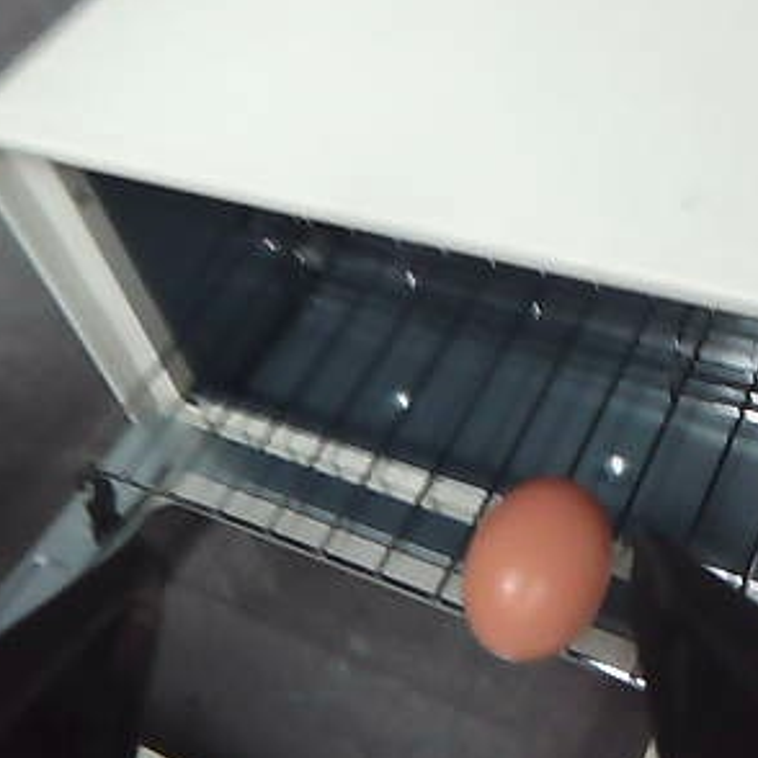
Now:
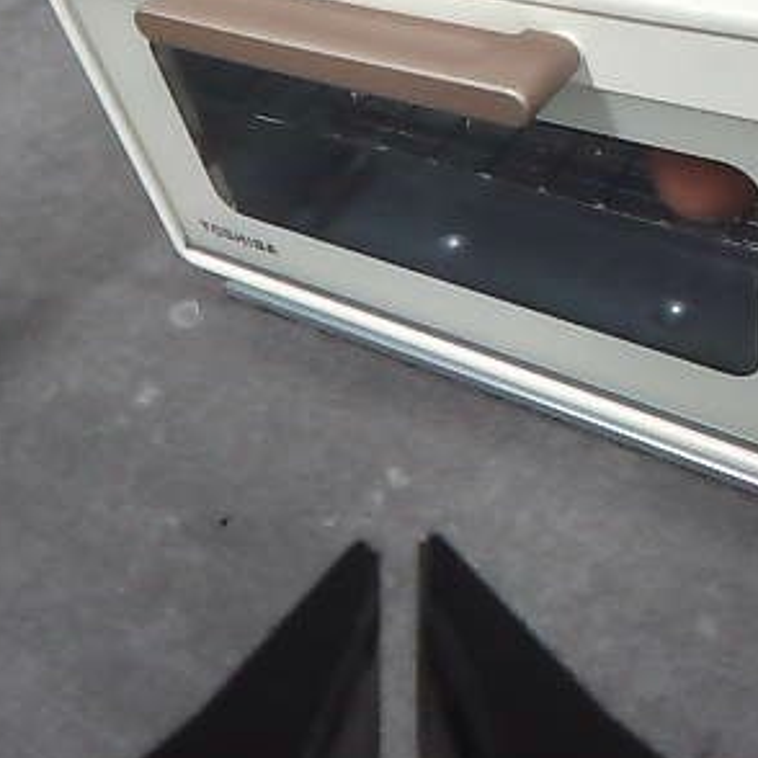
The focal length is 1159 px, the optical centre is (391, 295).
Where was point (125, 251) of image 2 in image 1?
[82, 417]
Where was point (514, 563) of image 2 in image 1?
[477, 732]
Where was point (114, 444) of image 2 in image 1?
hidden
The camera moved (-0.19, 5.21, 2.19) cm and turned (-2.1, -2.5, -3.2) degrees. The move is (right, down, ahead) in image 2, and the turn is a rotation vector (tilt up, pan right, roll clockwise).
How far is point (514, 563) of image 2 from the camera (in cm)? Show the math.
In image 1: (477, 732)
Lens distortion: small
With the camera's turn undone = (477, 732) rotated by (2.1, 2.5, 3.2) degrees = (503, 691)
Shift in y = 691 − 563 = 128 px
Pixels from centre = 691 − 295 = 396 px
Depth = (focal length × move down − pixels from centre × move ahead) ÷ shift = (1159 × 5.21 − 396 × 2.19) ÷ 128 = (6038.39 − 867.24) ÷ 128 = 5171.15 ÷ 128 = 40.4 cm
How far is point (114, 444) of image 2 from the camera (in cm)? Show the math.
In image 1: hidden, so can't triangulate
Depth ≈ 48.5 cm
